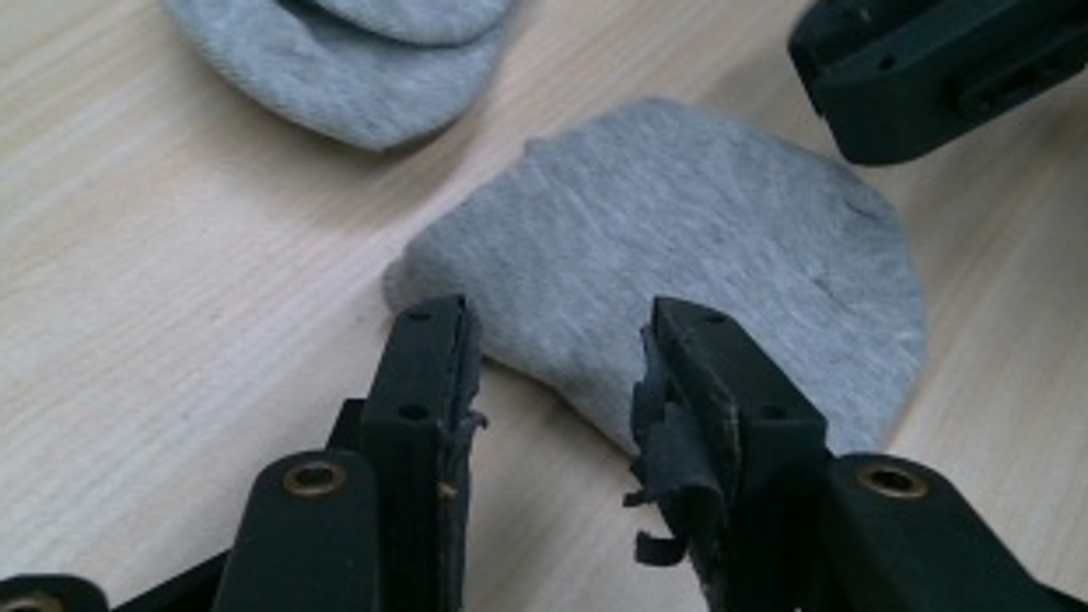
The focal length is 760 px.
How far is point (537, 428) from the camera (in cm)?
13.3
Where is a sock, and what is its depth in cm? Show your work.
Pixel: (662, 204)
Endpoints: (508, 169), (898, 409)
Apparent size = sqrt((898 - 508)^2 + (409 - 169)^2) = 458 px
Real size: about 7.7 cm
Distance from the camera = focal length * real size / apparent size = 760 * 7.7 / 458 = 12.8 cm
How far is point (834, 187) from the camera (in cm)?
15.0
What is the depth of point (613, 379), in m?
0.110
